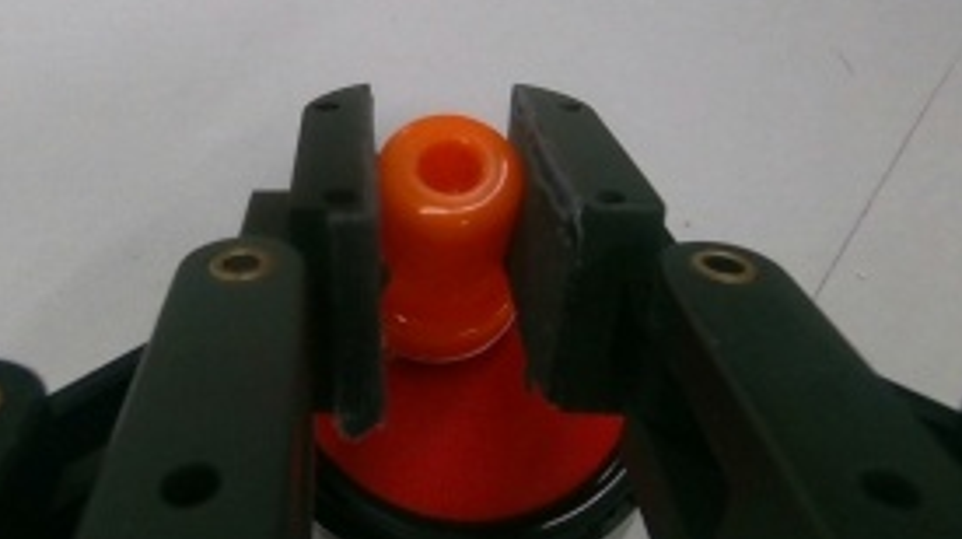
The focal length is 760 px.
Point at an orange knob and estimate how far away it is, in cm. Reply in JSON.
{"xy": [449, 229], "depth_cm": 9.5}
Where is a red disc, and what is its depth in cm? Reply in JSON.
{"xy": [470, 449], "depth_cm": 10.6}
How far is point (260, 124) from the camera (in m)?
0.144
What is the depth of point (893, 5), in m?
0.178
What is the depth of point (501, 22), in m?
0.164
